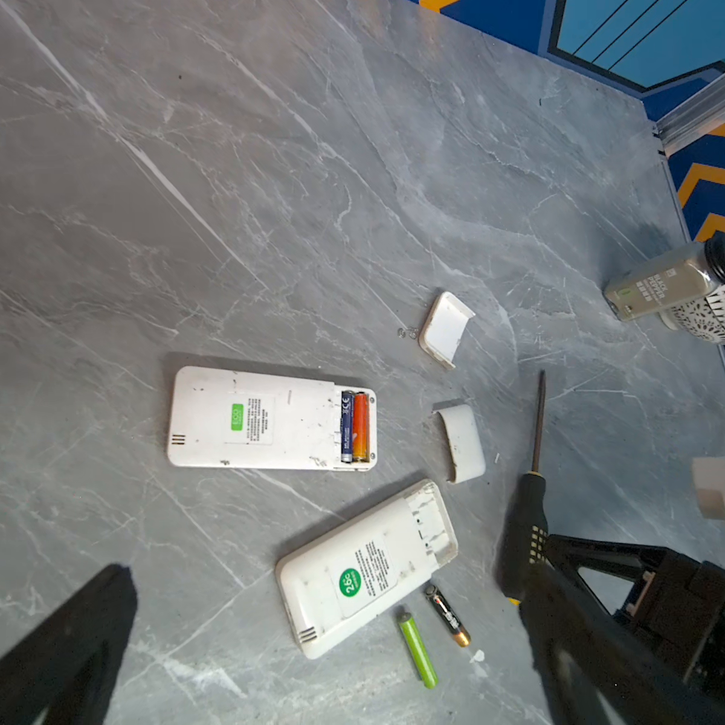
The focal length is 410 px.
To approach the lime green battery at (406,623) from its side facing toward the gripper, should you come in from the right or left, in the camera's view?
left

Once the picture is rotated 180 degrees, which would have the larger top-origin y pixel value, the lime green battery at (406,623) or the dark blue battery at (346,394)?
the dark blue battery

